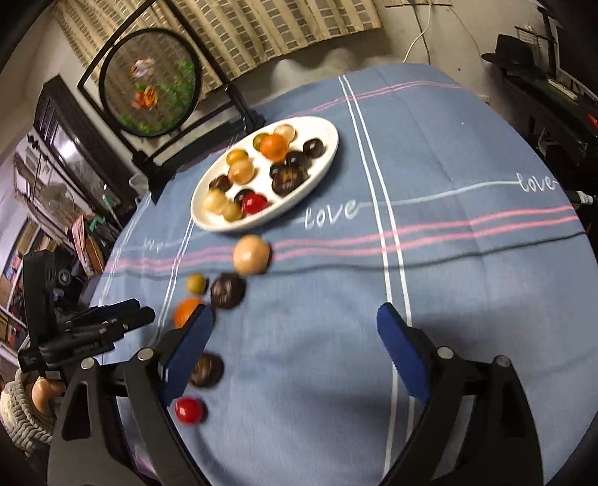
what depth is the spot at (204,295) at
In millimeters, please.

270 mm.

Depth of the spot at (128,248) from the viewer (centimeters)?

46.2 cm.

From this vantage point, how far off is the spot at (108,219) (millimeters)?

1468 mm.

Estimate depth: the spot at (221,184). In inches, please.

14.3 in.

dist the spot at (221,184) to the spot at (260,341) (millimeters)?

268 mm.

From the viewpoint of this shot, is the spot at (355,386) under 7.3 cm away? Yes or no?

No.

